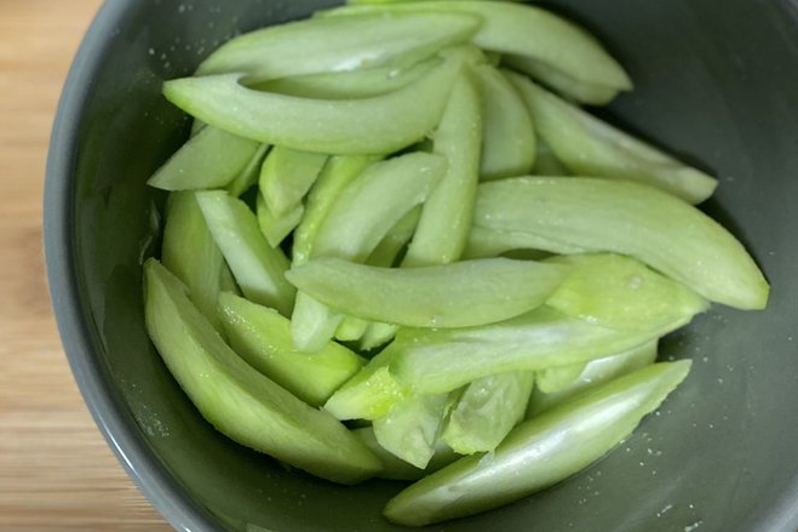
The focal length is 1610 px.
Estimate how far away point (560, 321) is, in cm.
42.0
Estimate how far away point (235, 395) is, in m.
0.40
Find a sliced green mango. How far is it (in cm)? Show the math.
Position in the image: (549, 331)
Edges: (394, 369), (702, 299)
Size in the image = √((702 - 394)² + (369 - 299)²) = 316 px
Physical size ≈ 8.2 cm
Depth = focal length · physical size / size in the image = 1610 · 8.2 / 316 = 41.8 cm
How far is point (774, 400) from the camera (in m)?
0.40
